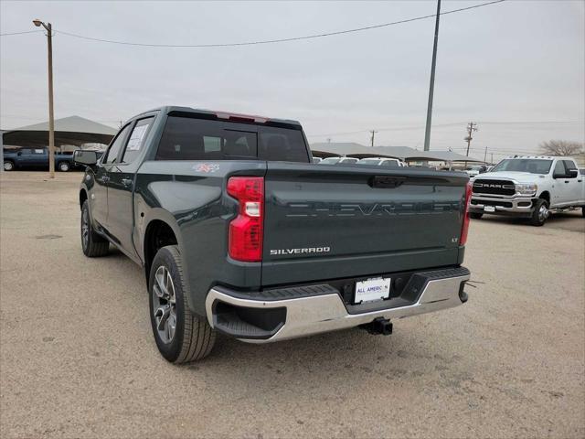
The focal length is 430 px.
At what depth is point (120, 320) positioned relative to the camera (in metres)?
3.89

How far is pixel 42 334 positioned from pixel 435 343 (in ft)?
10.8

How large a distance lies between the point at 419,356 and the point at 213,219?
6.81 feet

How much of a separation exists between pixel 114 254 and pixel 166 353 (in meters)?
3.81

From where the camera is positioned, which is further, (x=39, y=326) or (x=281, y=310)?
(x=39, y=326)

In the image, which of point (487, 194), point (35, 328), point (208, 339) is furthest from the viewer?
point (487, 194)

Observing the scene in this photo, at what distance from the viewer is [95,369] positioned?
300 cm

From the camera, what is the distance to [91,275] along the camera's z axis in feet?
17.3

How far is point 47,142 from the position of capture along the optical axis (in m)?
44.4

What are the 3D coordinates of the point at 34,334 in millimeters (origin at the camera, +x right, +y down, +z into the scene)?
(-2120, 942, 3512)

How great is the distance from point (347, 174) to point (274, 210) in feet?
1.73

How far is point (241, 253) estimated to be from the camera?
7.66 feet

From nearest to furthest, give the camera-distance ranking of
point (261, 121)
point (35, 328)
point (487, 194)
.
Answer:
point (35, 328), point (261, 121), point (487, 194)

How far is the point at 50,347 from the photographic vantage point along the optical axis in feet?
10.8

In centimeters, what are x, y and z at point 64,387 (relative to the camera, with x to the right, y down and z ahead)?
(-147, 108, 275)

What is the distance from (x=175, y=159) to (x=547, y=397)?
137 inches

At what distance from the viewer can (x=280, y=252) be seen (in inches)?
94.7

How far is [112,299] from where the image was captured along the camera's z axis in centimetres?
444

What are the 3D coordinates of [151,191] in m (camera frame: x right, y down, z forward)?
(-1.12, -0.22, 3.38)

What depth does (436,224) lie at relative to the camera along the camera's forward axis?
3.08 m

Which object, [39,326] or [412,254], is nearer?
[412,254]

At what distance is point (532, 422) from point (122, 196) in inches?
150

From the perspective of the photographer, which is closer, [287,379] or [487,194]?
[287,379]
